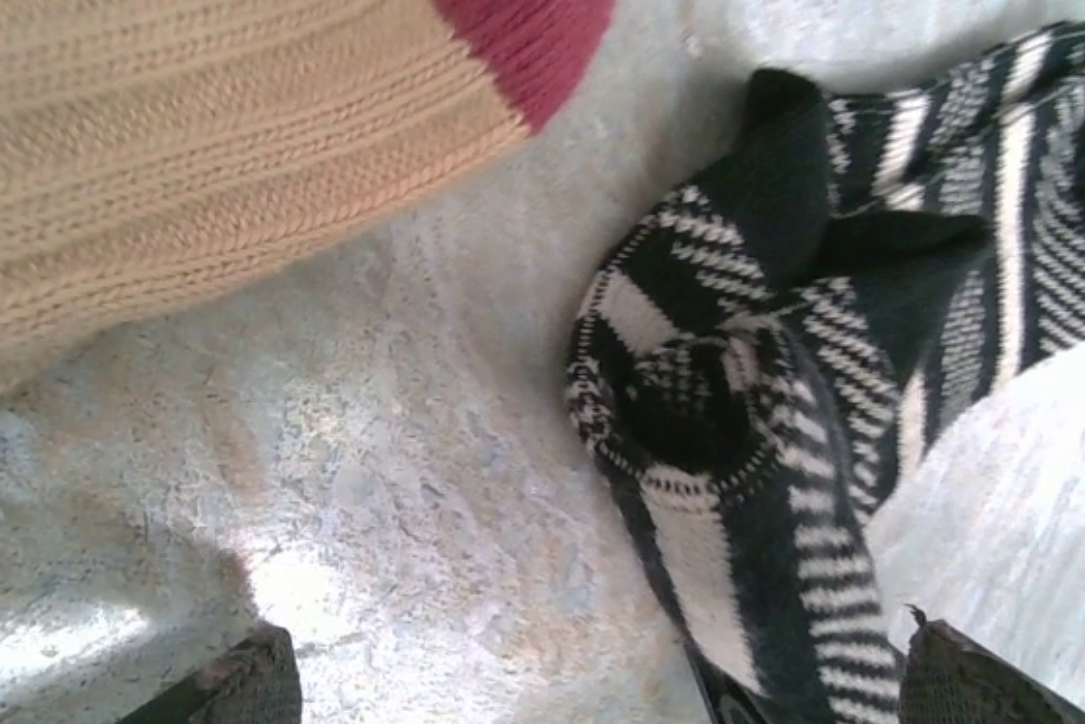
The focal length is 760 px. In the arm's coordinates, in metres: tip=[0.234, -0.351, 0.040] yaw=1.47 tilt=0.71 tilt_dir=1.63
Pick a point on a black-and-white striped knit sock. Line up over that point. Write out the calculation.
Black-and-white striped knit sock: pixel (1051, 161)
Spot straight below the gripper: (464, 557)
Offset right in the picture ≈ 0.157 m
Offset up in the picture ≈ 0.052 m
Picture right, in the arm's axes = (cos(yaw), sin(yaw)) = (cos(1.47), sin(1.47)) = (0.101, 0.995)
Picture up, in the arm's axes = (-sin(yaw), cos(yaw)) = (-0.995, 0.101)
Move = offset right · picture right + offset up · picture up = 0.157 · (0.101, 0.995) + 0.052 · (-0.995, 0.101) = (-0.036, 0.161) m
New position = tip + move = (0.234, -0.351) + (-0.036, 0.161) = (0.198, -0.190) m
Distance to move = √((-0.036)² + 0.161²) = 0.165 m
Lined up before the move (within 0.02 m)? 0.165 ≥ 0.02, so no
